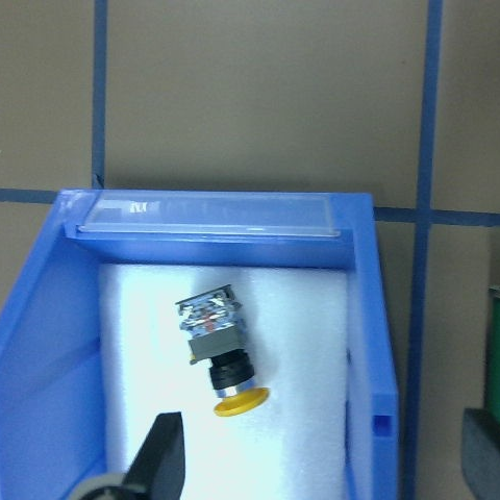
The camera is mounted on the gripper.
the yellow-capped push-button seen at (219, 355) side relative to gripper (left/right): Left.
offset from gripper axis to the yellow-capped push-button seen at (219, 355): Left by 0.053 m, then down by 0.025 m.
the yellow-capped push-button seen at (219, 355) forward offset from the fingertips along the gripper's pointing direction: 0.143 m.
